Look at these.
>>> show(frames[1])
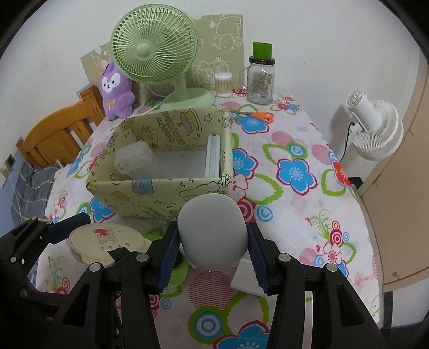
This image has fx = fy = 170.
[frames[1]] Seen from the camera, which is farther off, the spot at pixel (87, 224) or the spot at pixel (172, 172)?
The spot at pixel (172, 172) sits farther back.

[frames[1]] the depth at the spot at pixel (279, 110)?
Approximately 40.9 cm.

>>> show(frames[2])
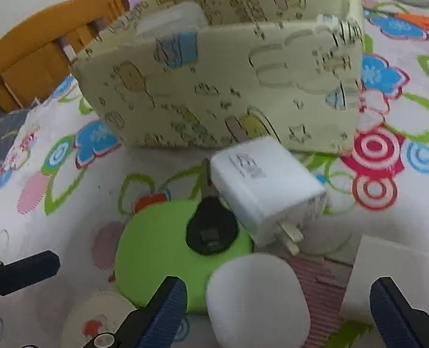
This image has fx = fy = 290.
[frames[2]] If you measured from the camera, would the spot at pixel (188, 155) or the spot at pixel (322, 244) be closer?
It looks like the spot at pixel (322, 244) is nearer.

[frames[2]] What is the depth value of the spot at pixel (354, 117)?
That's 15.3 cm.

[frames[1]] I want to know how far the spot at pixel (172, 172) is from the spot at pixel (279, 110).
I'd say 34.3 cm.

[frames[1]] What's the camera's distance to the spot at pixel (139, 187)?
It's roughly 16.8 cm from the lens.

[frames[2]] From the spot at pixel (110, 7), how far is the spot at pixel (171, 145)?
Roughly 57.2 cm in a straight line.

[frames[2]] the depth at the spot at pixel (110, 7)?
The depth is 59.4 cm.

